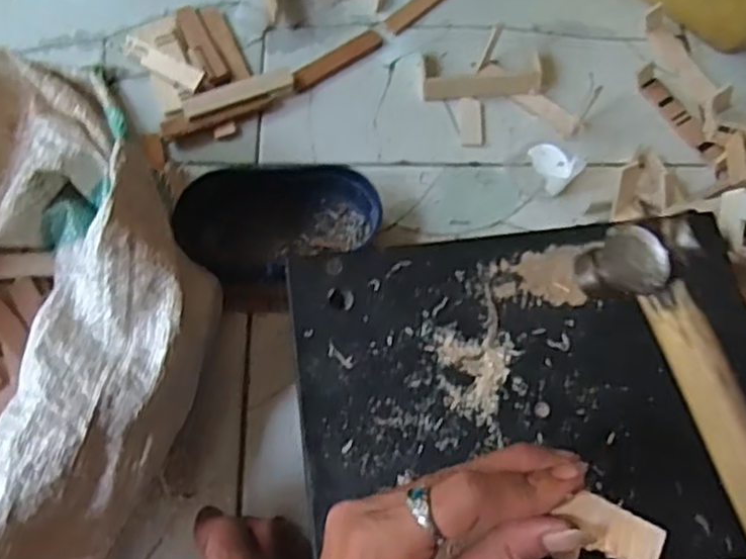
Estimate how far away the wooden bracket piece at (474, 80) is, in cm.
65.2
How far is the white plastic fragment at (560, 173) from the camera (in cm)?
62.3
